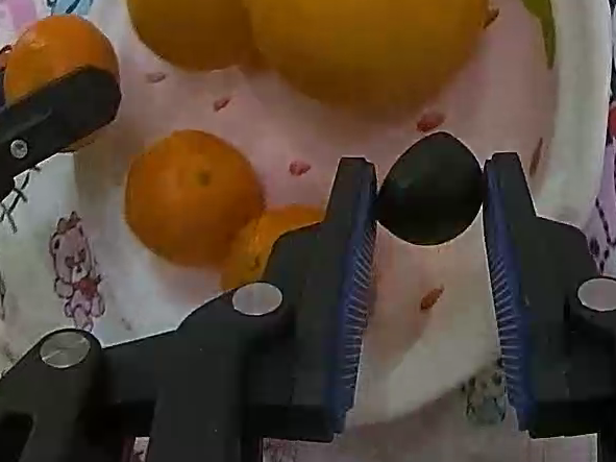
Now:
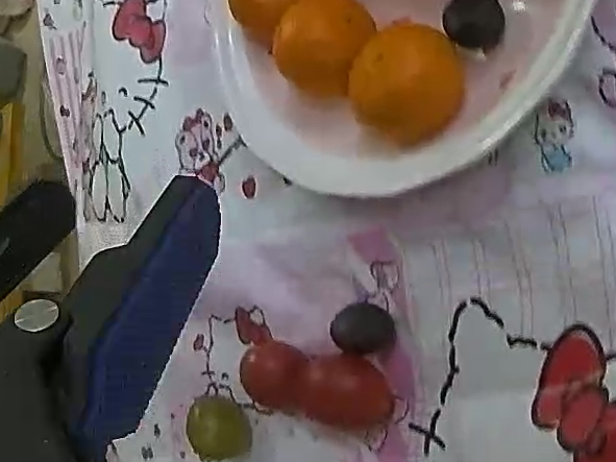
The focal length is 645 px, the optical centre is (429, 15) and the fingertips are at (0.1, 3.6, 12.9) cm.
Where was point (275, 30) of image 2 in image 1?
[124, 175]
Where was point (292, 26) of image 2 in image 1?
[139, 180]
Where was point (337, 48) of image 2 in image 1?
[201, 218]
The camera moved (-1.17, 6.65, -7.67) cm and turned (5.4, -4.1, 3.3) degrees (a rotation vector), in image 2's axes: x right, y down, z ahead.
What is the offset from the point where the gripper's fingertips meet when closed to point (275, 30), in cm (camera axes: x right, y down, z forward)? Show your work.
Match in image 1: (124, 175)
Lens distortion: noticeable, but triangulation still works here
With the camera's turn undone = (124, 175) rotated by (-5.4, 4.1, -3.3) degrees = (182, 251)
Parallax in y = 251 − 30 = 221 px
Pixels from centre = 251 − 15 = 236 px
Depth = (focal length × move down − pixels from centre × move ahead) ÷ parallax = (645 × 6.65 − 236 × (-7.67)) ÷ 221 = (4289.25 − (-1810.12)) ÷ 221 = 6099.37 ÷ 221 = 27.6 cm
Right of the camera = (x − centre x) × depth ÷ focal length = (275 − 429) × 27.6 ÷ 645 = -6.6 cm
Down from the camera = (y − centre y) × depth ÷ focal length = (30 − 15) × 27.6 ÷ 645 = 0.6 cm
From the fingertips = (right, down, depth) − fingertips = (-6.6, 0.6, 27.6) − (0.1, 3.6, 12.9) = (-6.7, -3.0, 14.7) cm
Between the fingers? no
